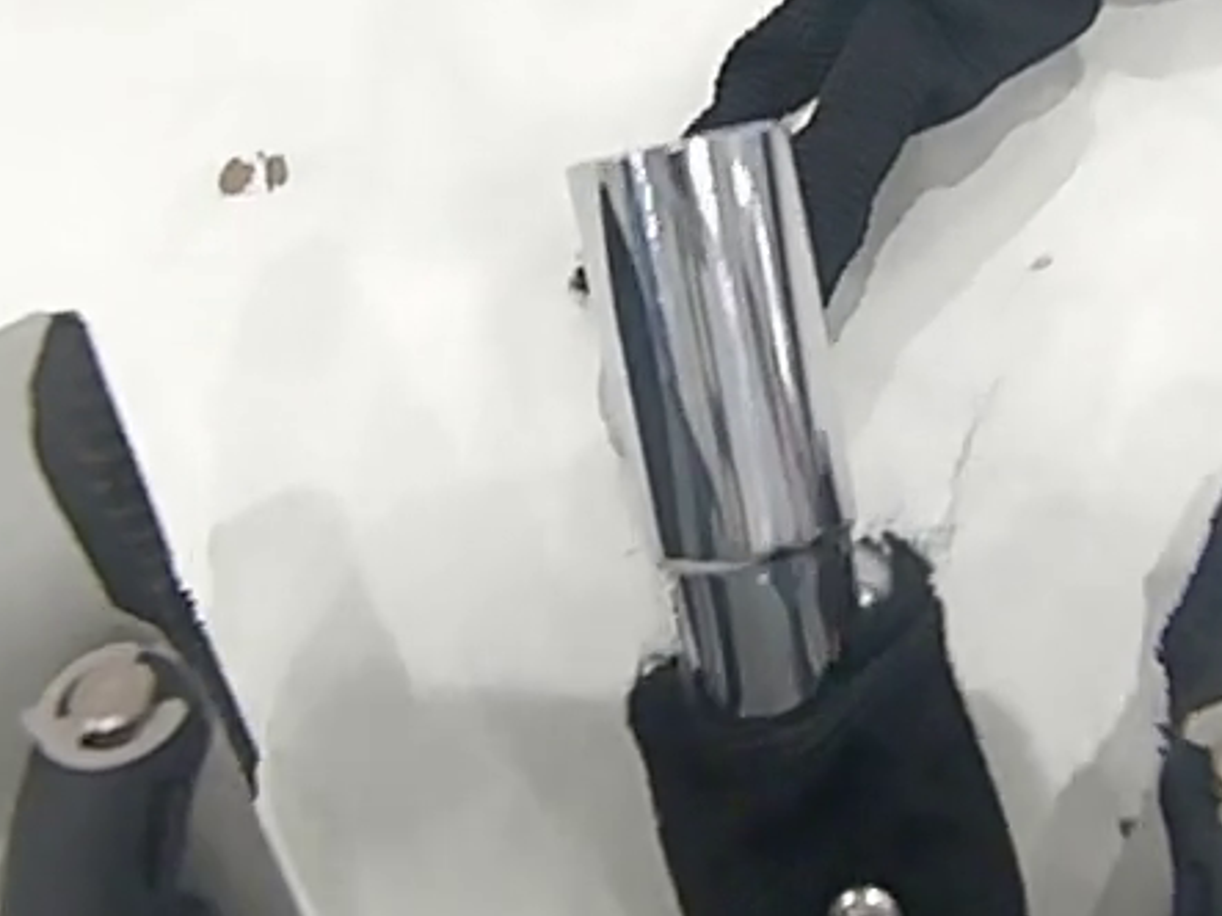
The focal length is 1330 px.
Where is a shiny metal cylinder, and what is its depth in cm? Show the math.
Position in the image: (699, 260)
Endpoints: (681, 141), (776, 712)
Size in pixels = sqrt((776 - 681)**2 + (712 - 141)**2) = 579 px
Real size ~ 4.7 cm
Distance from the camera = focal length * real size / size in pixels = 1330 * 4.7 / 579 = 10.8 cm
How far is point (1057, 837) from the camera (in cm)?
12.5
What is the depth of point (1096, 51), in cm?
15.2
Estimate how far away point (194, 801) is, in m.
0.082
